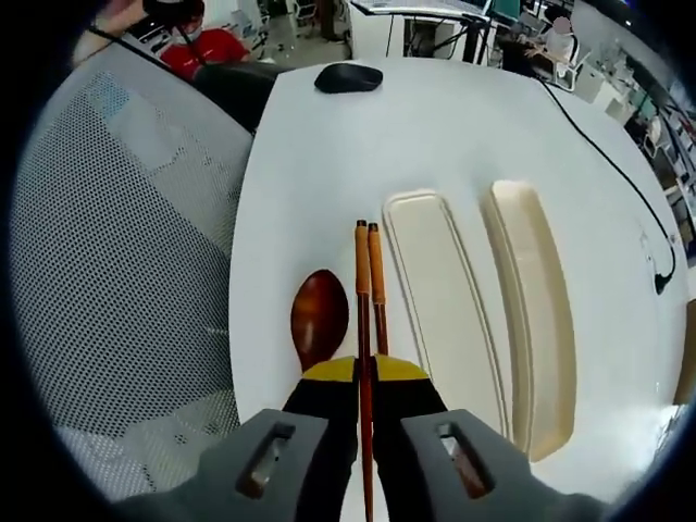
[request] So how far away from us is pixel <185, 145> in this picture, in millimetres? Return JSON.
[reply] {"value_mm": 157}
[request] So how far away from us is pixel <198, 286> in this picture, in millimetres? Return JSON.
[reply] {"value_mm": 164}
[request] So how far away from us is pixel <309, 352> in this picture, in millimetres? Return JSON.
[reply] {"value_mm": 140}
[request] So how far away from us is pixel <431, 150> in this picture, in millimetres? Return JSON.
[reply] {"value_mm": 211}
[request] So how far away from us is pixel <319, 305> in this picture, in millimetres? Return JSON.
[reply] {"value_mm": 148}
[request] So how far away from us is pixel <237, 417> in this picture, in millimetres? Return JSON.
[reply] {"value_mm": 147}
